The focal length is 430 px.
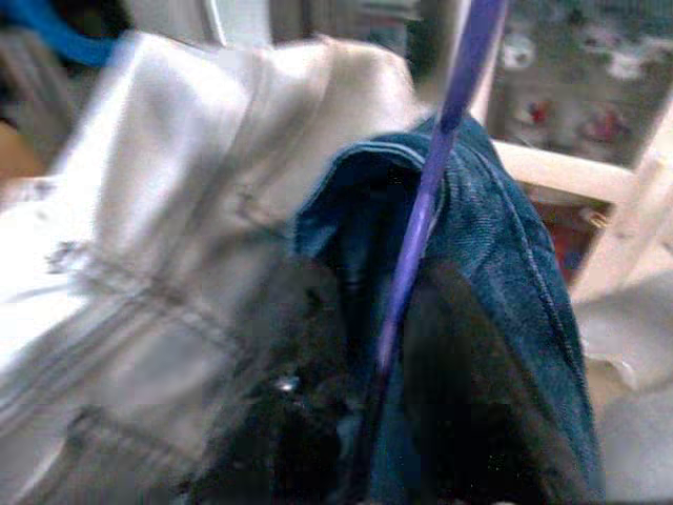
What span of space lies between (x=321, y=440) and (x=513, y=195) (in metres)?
0.079

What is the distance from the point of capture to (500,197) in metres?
0.108

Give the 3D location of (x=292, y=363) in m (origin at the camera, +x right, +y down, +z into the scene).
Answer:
(-0.006, 0.017, 0.062)

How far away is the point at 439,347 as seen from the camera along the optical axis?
7.0cm

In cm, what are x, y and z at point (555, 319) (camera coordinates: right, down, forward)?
(5.2, 1.7, 10.1)

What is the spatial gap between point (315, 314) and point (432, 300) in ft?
0.069

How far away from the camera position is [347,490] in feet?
0.233

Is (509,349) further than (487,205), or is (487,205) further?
(487,205)

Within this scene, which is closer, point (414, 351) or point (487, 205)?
point (414, 351)

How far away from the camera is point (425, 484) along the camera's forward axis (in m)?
0.071

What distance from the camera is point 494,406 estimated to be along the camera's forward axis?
0.059 meters

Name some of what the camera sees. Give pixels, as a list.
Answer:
- purple hanger [442,138]

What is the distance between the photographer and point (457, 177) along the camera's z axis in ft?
0.346

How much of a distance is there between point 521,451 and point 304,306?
38 millimetres

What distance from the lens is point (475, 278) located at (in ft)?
0.335

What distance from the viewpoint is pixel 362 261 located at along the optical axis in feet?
0.352
